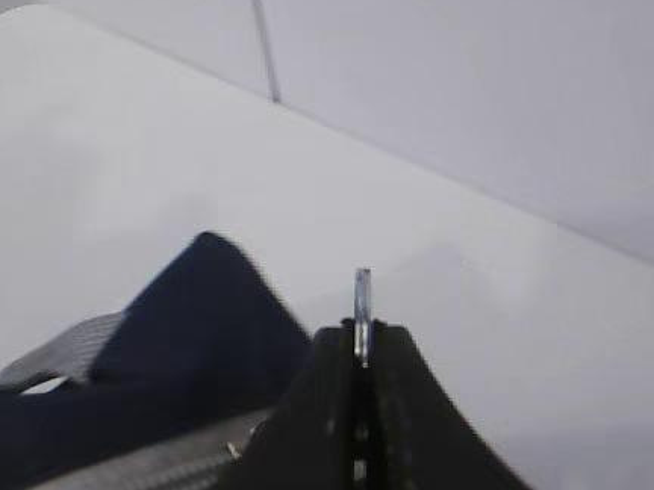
> Can you tell me which is farther away, point (138, 32) or point (497, 321)?
Point (138, 32).
> What is the depth value of point (579, 266) in cm?
~43.7 centimeters.
> So how far is point (579, 266) from point (429, 105) in cm?
~15.3 centimeters.
> How far would I have to move to get from point (93, 229) to point (389, 68) in a straight line in cm?
~23.0 centimeters.
> How far do you reckon point (355, 350) is from point (497, 321) in cm?
~32.6 centimeters.
